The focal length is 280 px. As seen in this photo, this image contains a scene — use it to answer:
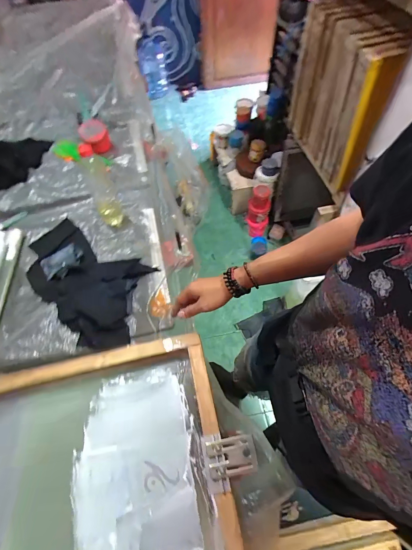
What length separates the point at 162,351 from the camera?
585 mm

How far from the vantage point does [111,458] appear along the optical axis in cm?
52.1

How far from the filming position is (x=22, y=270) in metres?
0.76

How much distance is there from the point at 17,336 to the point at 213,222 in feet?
4.86

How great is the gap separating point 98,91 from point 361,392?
5.551ft

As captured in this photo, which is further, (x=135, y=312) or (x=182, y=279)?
(x=182, y=279)

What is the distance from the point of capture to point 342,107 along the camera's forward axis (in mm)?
963

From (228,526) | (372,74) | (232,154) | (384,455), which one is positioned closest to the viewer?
(384,455)

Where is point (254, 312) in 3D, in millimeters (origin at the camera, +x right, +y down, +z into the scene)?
(269, 206, 1582)

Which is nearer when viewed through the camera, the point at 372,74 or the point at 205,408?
the point at 205,408

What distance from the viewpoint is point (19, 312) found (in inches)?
27.22

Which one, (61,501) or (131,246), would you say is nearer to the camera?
(61,501)

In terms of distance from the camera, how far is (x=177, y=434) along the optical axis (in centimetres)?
53.3

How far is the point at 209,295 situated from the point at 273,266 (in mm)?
134

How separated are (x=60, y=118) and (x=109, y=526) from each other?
4.576 feet

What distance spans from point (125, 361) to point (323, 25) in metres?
1.28

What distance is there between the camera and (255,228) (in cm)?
185.4

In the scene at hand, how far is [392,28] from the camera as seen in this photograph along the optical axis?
0.90 meters

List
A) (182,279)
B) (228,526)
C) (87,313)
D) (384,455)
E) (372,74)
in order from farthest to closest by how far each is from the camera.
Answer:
(372,74), (182,279), (87,313), (228,526), (384,455)

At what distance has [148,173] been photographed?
987 millimetres

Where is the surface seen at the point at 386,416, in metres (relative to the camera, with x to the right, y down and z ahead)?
(0.143, 0.112, 0.226)

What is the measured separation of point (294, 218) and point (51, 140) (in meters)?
1.43

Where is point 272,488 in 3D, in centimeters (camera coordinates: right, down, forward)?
(11.8, 37.7, 50.2)
